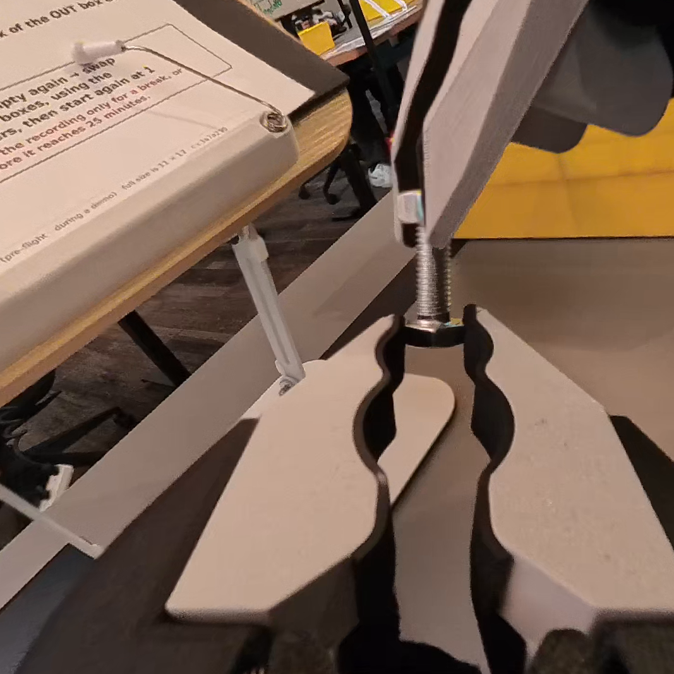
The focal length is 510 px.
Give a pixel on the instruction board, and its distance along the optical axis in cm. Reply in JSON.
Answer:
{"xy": [27, 91], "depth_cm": 24.6}

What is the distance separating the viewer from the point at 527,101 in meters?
0.108

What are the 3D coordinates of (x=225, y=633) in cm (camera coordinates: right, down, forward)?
(-1.2, 3.5, 6.2)

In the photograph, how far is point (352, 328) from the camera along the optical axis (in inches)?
17.10

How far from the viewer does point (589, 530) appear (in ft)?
0.214

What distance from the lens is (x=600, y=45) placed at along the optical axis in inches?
4.50

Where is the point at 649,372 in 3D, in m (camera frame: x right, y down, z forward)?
(0.170, 0.019, 0.247)

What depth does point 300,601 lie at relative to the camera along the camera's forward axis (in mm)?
64

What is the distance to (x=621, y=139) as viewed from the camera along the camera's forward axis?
29.9 centimetres

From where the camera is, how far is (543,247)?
39.4cm

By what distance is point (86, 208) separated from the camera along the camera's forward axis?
217mm

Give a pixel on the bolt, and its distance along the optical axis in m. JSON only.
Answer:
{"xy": [426, 282], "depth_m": 0.136}
